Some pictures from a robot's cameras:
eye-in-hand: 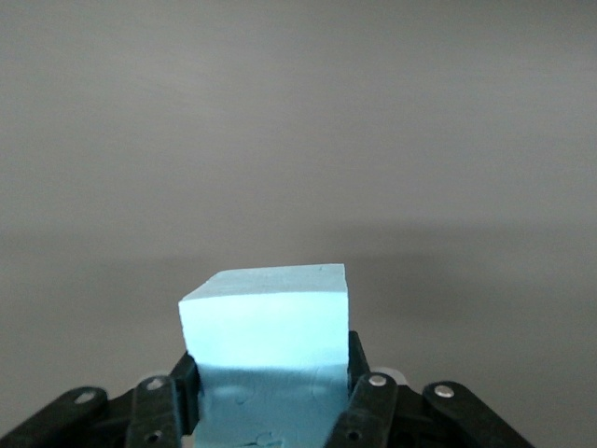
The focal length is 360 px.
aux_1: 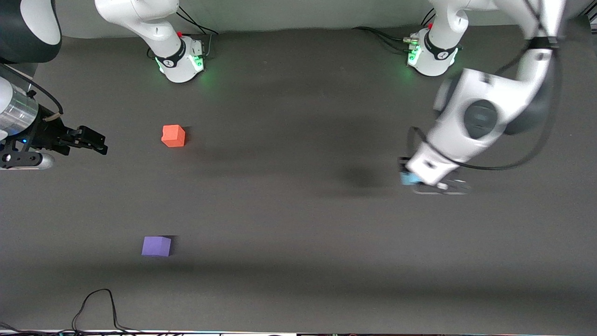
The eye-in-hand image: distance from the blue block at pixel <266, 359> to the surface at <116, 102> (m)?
0.32
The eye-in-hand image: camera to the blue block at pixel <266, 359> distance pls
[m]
0.13
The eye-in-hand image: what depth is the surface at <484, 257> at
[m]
0.38
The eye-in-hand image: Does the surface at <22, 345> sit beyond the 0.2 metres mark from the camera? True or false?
true
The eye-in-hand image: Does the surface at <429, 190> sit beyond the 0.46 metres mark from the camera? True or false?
false
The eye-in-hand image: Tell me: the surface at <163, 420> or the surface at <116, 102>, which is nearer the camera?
surface at <163, 420>
